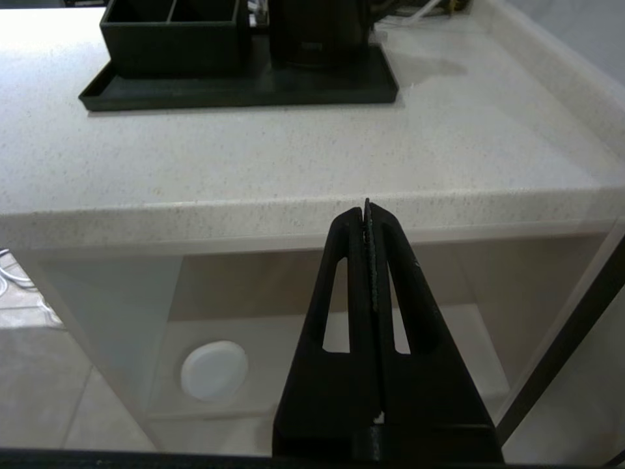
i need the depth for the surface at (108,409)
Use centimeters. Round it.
111

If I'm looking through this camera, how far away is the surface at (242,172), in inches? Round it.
15

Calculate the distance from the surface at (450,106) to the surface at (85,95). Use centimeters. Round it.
39

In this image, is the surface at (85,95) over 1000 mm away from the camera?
no

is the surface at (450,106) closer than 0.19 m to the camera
no

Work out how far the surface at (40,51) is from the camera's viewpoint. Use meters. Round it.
0.58

